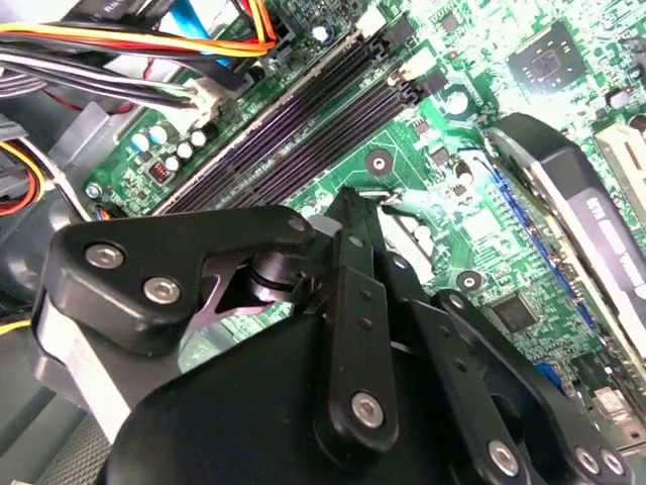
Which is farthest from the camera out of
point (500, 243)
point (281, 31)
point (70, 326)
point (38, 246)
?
point (38, 246)

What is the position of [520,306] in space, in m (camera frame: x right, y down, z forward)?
(0.099, 0.033, 0.198)

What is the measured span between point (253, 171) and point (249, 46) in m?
0.062

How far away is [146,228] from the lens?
8.5 centimetres

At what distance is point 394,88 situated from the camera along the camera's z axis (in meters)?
0.153

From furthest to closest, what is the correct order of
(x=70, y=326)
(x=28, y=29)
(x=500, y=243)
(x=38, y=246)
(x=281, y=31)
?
(x=38, y=246)
(x=500, y=243)
(x=281, y=31)
(x=28, y=29)
(x=70, y=326)

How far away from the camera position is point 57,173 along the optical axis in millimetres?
182

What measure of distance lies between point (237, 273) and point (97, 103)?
0.130 meters

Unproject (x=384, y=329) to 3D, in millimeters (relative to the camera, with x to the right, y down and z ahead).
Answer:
(13, 19, 85)

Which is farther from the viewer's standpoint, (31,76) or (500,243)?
(500,243)

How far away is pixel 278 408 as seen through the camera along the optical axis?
64mm

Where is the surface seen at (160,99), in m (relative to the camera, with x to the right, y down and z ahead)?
(-0.055, -0.048, 0.136)

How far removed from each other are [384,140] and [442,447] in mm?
127

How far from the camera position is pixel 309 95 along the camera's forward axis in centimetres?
15.8

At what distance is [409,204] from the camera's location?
182 millimetres

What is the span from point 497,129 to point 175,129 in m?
0.131

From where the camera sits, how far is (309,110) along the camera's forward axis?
0.534 ft

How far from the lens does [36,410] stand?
9.03 inches

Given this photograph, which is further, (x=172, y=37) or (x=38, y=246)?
(x=38, y=246)

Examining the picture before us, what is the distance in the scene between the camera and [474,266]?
0.632ft

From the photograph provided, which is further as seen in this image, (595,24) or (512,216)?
(512,216)

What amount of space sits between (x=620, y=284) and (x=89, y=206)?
0.217 metres

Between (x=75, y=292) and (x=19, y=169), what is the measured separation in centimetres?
14.3
